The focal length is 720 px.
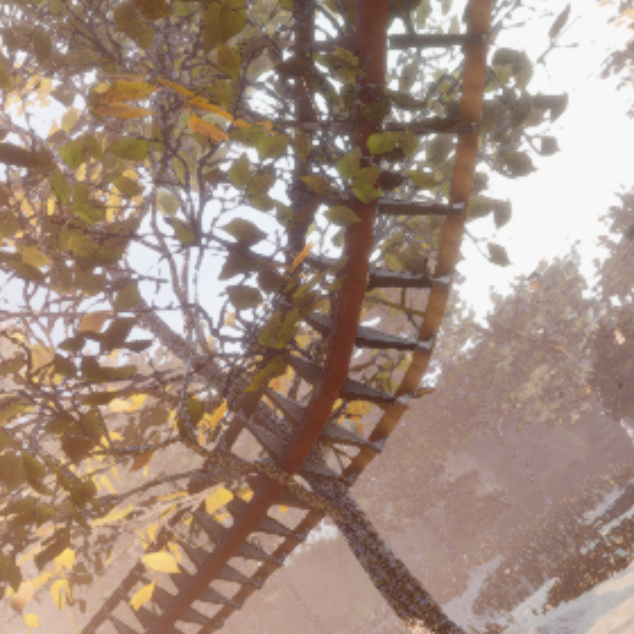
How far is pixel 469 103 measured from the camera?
30.6ft

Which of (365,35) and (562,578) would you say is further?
(562,578)

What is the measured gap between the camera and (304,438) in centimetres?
1071

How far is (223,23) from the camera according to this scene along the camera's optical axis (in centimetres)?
826

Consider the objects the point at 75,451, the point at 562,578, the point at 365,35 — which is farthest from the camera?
the point at 562,578

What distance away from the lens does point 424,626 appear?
10.7m

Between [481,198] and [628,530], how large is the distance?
2639 centimetres

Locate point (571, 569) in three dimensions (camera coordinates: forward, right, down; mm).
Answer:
(32838, 11540, 11740)

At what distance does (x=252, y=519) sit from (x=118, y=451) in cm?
413

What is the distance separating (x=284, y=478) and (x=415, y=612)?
295 centimetres

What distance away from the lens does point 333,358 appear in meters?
9.92

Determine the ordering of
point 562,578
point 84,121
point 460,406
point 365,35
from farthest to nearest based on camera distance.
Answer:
point 460,406 > point 562,578 > point 84,121 > point 365,35

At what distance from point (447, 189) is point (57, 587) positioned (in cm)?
1053

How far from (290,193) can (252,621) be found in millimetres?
59797

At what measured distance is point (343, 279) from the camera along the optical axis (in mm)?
9456

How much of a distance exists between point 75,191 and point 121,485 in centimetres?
5000

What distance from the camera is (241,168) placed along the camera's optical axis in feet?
25.4

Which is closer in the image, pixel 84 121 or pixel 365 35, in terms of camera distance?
pixel 365 35

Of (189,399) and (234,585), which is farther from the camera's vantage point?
(234,585)

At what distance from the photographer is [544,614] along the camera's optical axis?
28526mm

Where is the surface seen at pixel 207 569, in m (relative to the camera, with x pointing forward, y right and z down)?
(12.99, -2.10, 4.82)

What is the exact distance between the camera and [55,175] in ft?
23.1

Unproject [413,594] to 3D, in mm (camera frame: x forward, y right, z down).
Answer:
(10875, 1472, 4354)
